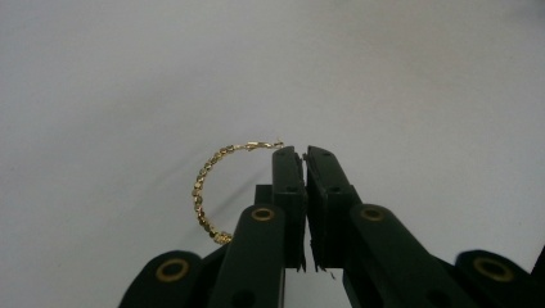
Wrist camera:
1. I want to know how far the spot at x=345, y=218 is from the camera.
About 0.077 m
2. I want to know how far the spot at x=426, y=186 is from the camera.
About 0.165 m
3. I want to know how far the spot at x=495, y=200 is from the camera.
About 0.167 m
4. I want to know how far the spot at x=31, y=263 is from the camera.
About 0.125 m
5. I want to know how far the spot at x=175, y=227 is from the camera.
About 0.139 m
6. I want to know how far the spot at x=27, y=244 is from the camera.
About 0.128 m
